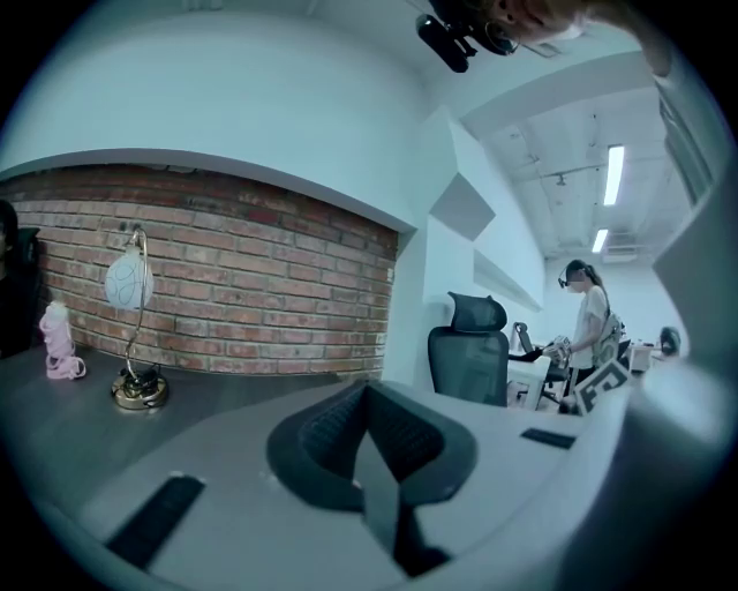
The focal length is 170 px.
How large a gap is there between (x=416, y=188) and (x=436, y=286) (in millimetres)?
475

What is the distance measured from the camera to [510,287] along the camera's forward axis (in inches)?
68.58

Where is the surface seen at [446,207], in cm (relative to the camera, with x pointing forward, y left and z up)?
(68.2, -34.5, 38.8)

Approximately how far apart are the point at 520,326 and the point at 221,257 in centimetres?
315.2

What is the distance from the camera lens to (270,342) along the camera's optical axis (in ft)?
1.790

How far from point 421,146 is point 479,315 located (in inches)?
35.29

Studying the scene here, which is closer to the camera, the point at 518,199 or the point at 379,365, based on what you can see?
the point at 379,365

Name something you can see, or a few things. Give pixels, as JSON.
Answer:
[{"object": "person", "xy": [588, 318]}]

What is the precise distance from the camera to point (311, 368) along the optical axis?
0.623 m

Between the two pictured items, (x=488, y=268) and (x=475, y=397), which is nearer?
(x=475, y=397)

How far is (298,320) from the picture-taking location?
59.9cm

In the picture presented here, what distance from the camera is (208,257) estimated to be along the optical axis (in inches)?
17.06

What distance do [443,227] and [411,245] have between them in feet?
0.581

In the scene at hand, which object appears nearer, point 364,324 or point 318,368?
point 318,368

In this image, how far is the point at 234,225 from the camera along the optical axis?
1.554ft

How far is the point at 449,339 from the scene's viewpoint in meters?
0.585

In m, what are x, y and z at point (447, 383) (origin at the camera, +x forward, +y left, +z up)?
(0.537, -0.276, -0.310)

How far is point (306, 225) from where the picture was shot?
607 millimetres
